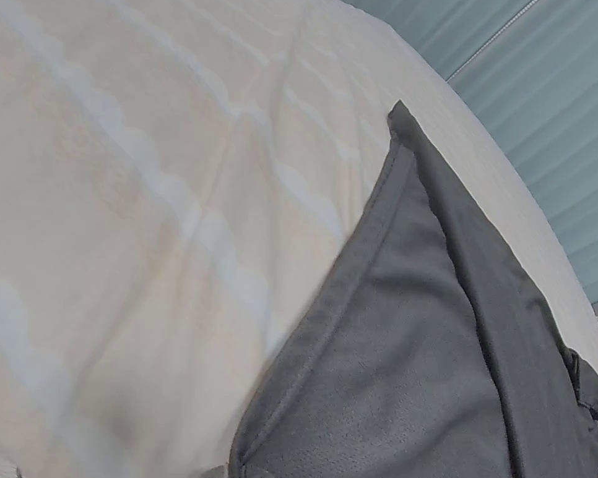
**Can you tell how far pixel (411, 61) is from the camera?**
79.2 centimeters.

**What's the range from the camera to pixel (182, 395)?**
8.2 centimeters.

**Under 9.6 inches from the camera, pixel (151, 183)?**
Yep.

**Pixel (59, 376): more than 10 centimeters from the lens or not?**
Nope.

